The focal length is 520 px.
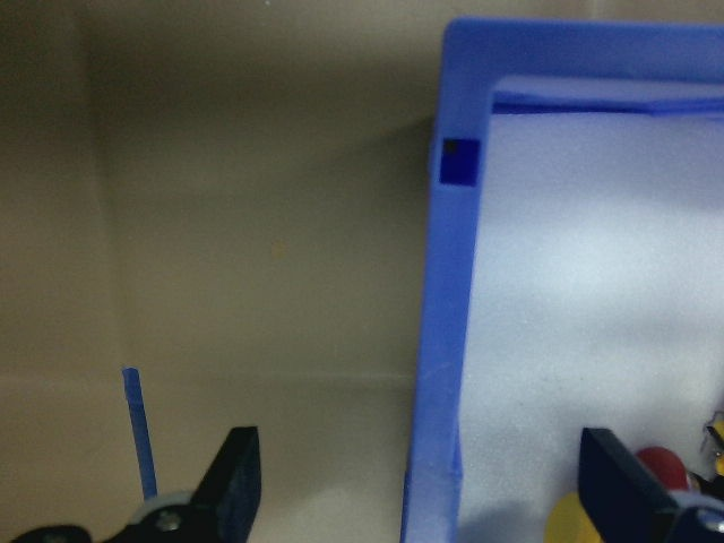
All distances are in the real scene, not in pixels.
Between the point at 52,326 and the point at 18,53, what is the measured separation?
0.14 meters

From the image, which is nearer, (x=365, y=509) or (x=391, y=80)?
(x=391, y=80)

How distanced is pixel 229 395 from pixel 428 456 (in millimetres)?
179

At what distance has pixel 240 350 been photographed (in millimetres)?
288

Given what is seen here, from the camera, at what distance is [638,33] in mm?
110

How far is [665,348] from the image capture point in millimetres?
250

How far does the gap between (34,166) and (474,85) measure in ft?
0.84

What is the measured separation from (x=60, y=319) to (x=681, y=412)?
1.093 feet

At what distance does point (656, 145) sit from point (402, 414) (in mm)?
181

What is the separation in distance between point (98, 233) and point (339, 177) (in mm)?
135

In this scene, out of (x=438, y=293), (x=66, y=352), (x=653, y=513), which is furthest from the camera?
(x=66, y=352)

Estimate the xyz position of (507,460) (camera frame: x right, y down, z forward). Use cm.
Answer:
(7.4, 9.9, 27.4)

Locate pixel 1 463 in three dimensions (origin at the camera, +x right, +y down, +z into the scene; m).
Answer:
(-0.229, 0.120, 0.326)

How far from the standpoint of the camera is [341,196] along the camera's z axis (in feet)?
0.85

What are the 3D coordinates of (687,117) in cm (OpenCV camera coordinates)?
(13.6, -6.6, 22.2)

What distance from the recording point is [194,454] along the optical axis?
309mm

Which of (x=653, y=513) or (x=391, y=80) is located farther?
(x=391, y=80)

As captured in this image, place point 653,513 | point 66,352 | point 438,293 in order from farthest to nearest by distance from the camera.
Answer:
1. point 66,352
2. point 438,293
3. point 653,513

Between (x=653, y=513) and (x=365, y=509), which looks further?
(x=365, y=509)

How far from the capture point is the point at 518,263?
25.1 centimetres

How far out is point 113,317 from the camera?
11.50 inches

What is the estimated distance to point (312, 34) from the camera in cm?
24.5

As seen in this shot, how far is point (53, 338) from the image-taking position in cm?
30.0
